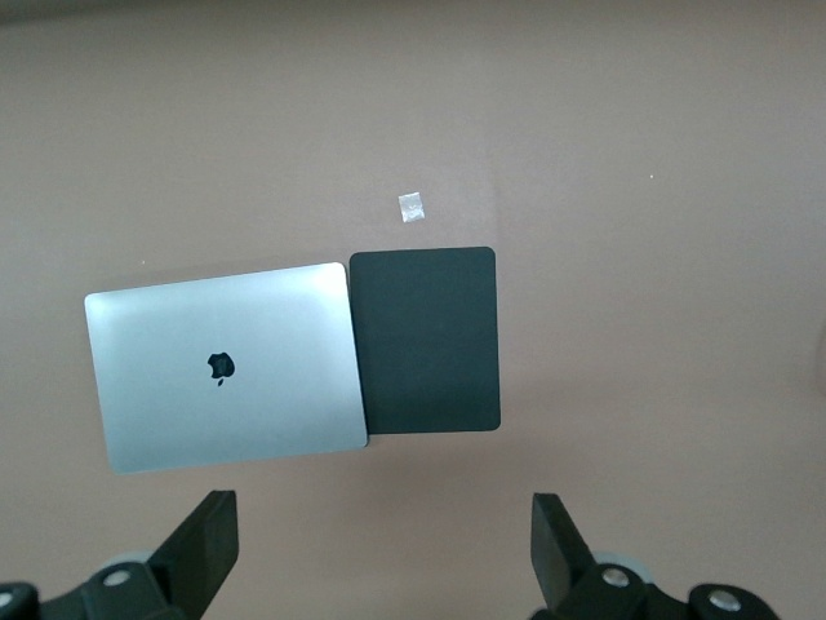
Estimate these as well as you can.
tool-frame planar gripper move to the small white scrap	right: 3 millimetres / up: 149 millimetres
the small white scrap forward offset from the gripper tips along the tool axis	405 millimetres
